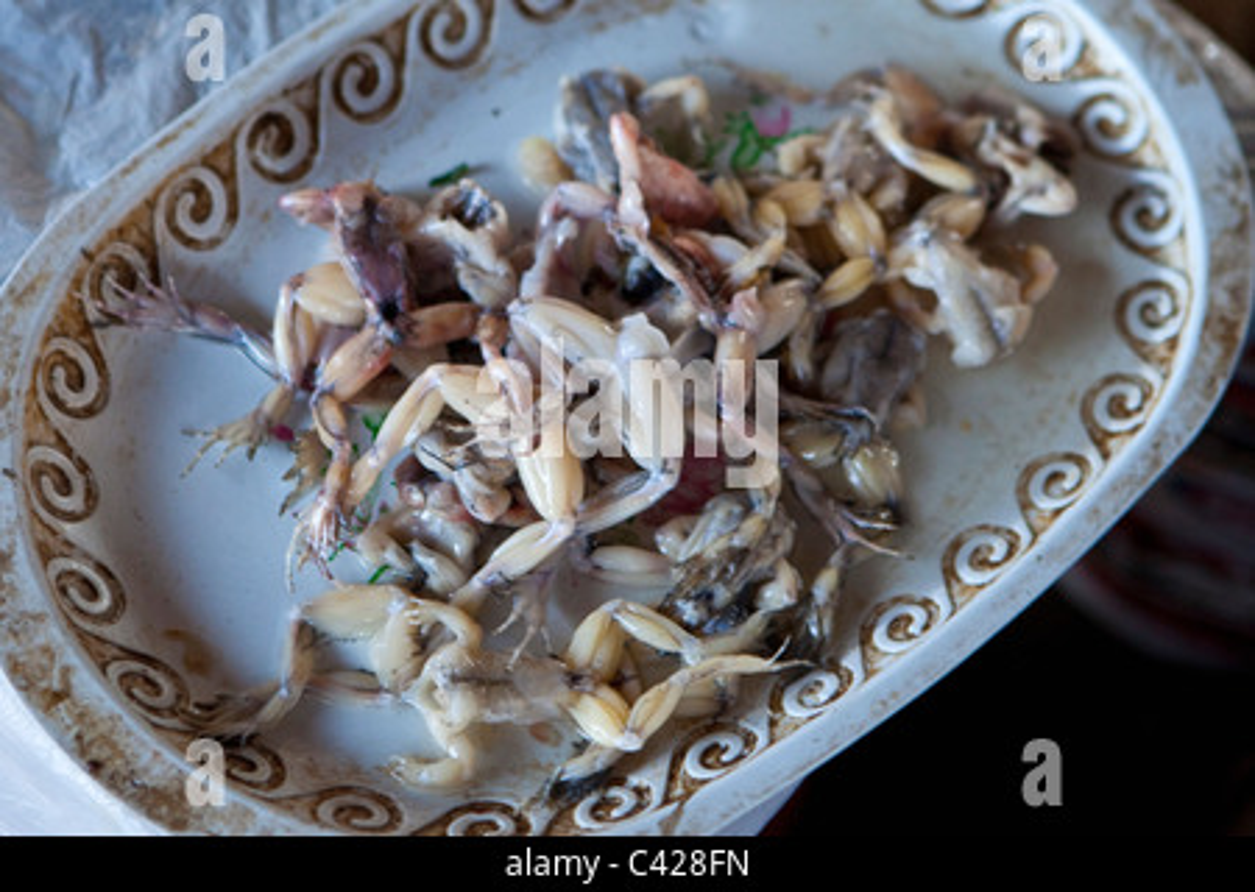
What's the minimum gripper opening that fits around the food on plate at pixel (623, 394)?
1: 31 centimeters
2: 14 centimeters
3: 67 centimeters
4: 145 centimeters
2: 14 centimeters
How long is it, the food on plate at pixel (623, 394)?
1: 35 centimeters
2: 49 centimeters
3: 25 centimeters
3: 25 centimeters
